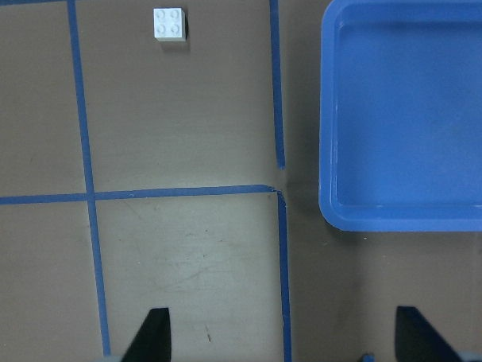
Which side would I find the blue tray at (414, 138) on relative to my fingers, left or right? Right, I think.
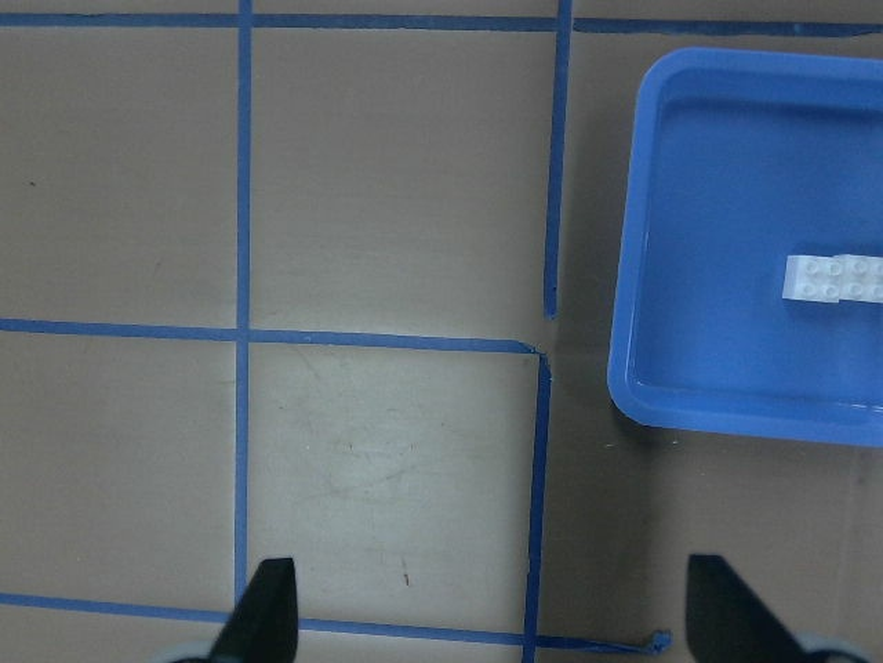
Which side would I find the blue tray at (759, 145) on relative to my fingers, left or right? Right, I think.
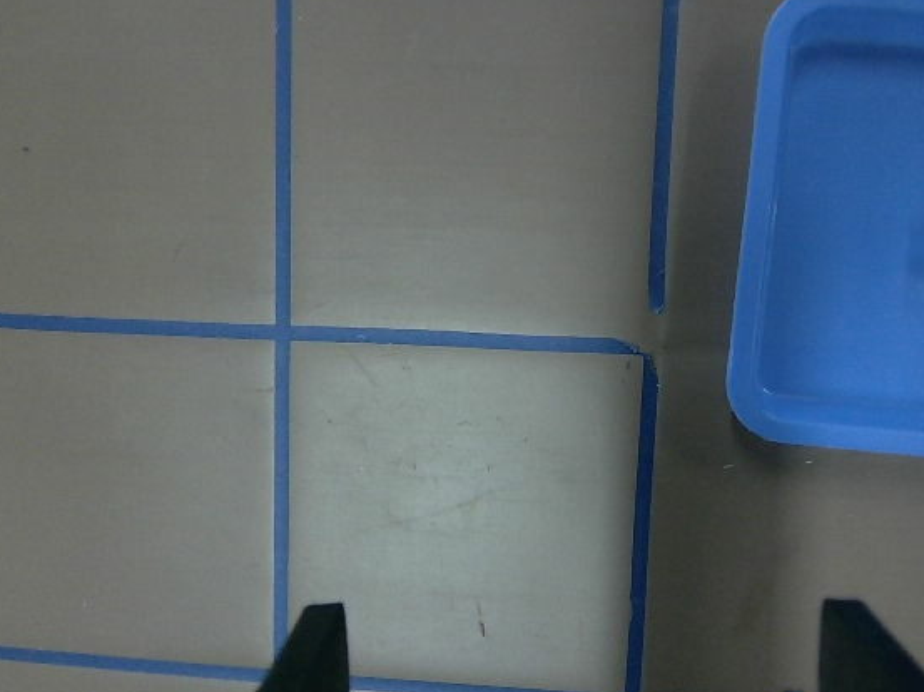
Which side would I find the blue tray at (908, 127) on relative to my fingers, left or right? Right, I think.
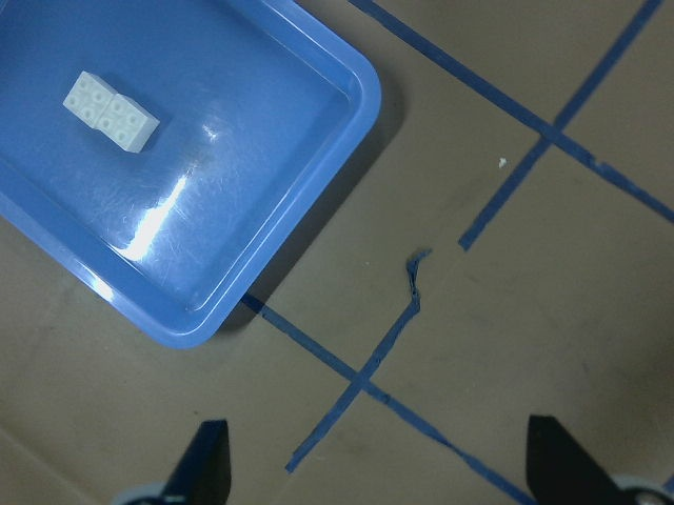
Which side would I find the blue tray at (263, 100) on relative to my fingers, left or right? Left, I think.
